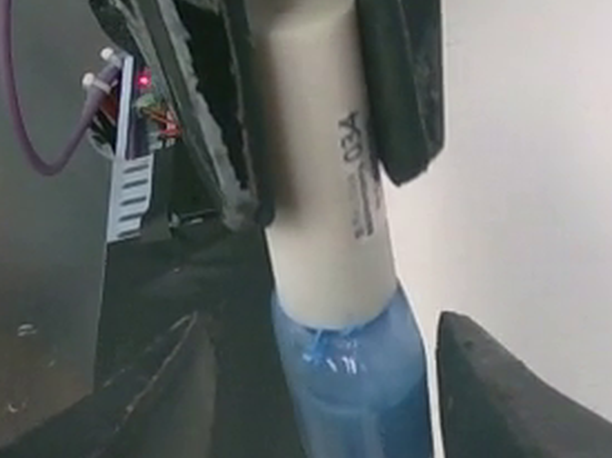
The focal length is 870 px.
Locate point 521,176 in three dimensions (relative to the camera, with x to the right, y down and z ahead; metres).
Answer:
(0.113, -0.027, 0.451)

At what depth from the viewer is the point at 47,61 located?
0.63 metres

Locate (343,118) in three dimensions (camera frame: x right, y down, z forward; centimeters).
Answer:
(0.4, -1.3, 10.0)

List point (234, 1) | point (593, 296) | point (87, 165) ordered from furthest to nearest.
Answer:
point (87, 165) → point (593, 296) → point (234, 1)

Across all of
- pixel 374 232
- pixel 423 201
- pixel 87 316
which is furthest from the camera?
pixel 87 316

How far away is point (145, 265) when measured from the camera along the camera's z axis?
50.6 cm

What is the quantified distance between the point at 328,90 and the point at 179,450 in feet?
0.19

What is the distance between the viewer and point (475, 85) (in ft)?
1.60

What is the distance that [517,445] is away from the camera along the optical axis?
0.300 ft

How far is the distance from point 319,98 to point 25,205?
1.661 ft

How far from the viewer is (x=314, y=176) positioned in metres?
0.10

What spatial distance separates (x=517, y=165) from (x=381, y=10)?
374 millimetres

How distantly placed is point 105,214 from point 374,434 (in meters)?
0.44

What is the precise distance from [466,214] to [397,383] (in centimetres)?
33.8

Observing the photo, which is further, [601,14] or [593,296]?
[601,14]

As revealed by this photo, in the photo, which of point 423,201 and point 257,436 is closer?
point 257,436

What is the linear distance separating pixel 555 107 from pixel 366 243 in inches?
14.94

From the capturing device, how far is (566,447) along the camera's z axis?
0.09m

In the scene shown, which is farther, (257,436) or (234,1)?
(257,436)

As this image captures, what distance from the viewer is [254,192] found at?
10.1 centimetres

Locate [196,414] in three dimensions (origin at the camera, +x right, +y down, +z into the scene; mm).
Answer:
(-17, 30, 139)

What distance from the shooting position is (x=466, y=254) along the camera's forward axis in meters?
0.44

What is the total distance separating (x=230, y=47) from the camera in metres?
0.09
